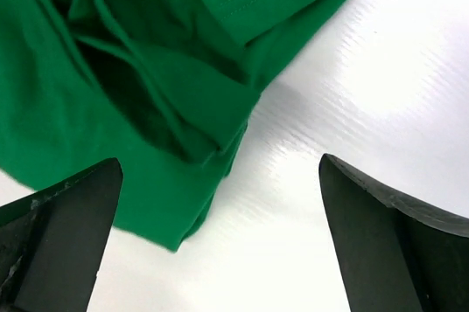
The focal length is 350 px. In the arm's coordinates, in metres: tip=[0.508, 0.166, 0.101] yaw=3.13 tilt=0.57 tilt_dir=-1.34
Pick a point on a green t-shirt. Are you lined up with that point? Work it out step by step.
Green t-shirt: pixel (56, 90)
Going straight down, the gripper lands at: (230, 139)
Gap right in the picture ≈ -0.103 m
Gap up in the picture ≈ 0.020 m
Picture right, in the arm's axes = (cos(yaw), sin(yaw)) = (cos(3.13), sin(3.13)) = (-1.000, 0.012)
Picture up, in the arm's axes = (-sin(yaw), cos(yaw)) = (-0.012, -1.000)
Move = gap right × picture right + gap up × picture up = -0.103 × (-1.000, 0.012) + 0.020 × (-0.012, -1.000) = (0.103, -0.021) m
New position = tip + move = (0.508, 0.166) + (0.103, -0.021) = (0.611, 0.145) m
Length of the move = √(0.103² + (-0.021)²) = 0.105 m
Lined up (within 0.02 m)? 0.105 ≥ 0.02, so no
